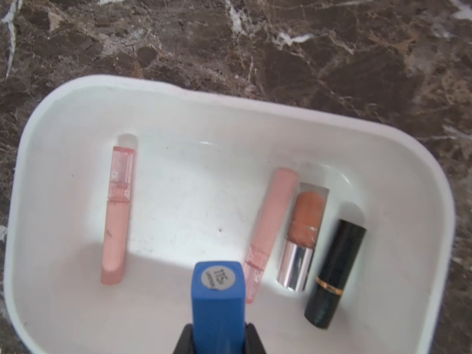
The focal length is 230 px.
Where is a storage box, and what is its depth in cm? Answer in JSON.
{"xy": [245, 104], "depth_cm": 12.0}
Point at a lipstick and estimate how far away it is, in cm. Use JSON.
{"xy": [217, 299], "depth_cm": 7.4}
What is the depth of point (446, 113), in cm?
17.8
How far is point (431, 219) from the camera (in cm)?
12.5
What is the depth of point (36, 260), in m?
0.147
